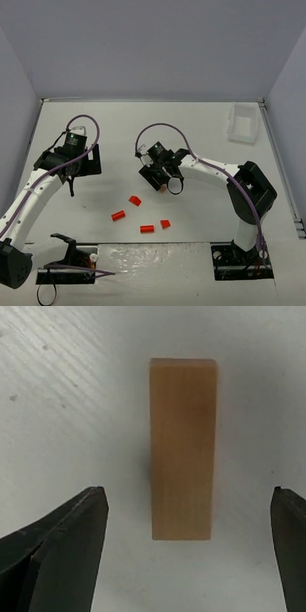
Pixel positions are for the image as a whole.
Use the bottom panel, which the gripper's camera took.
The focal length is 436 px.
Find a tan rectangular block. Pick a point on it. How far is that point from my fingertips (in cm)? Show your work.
Where the fingertips would meet: pixel (186, 497), depth ≈ 14.9 cm
Tan rectangular block: pixel (182, 450), depth ≈ 17.2 cm
Forward = object depth − fingertip depth = 17.2 − 14.9 = 2.3 cm
Right of the fingertips ≈ -0.2 cm
Down from the fingertips ≈ -1.5 cm
Distance = √(forward² + right² + down²) = √(2.3² + (-0.2)² + (-1.5)²) = 2.8 cm
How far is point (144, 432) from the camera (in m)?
0.18
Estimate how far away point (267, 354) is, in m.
0.17
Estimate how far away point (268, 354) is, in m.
0.17
